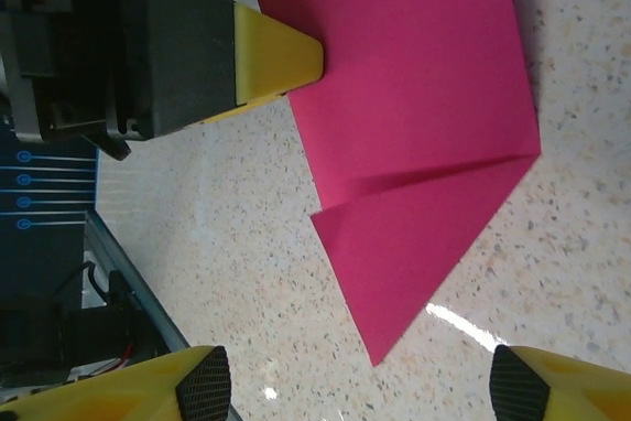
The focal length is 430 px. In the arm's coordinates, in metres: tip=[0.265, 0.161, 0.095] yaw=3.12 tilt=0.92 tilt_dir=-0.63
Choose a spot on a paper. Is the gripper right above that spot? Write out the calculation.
Paper: pixel (416, 122)
Going straight down, the gripper lands at: (541, 304)
Offset right in the image ≈ -0.040 m
Offset up in the image ≈ 0.069 m
Image right, in the arm's axes = (cos(yaw), sin(yaw)) = (cos(3.12), sin(3.12)) = (-1.000, 0.022)
Image up, in the arm's axes = (-sin(yaw), cos(yaw)) = (-0.022, -1.000)
Move = offset right · image right + offset up · image up = -0.040 · (-1.000, 0.022) + 0.069 · (-0.022, -1.000) = (0.038, -0.070) m
Target = tip + move = (0.265, 0.161) + (0.038, -0.070) = (0.303, 0.091) m
Length of the move = √(0.038² + (-0.070)²) = 0.080 m
Lined up (within 0.02 m)? 0.080 ≥ 0.02, so no
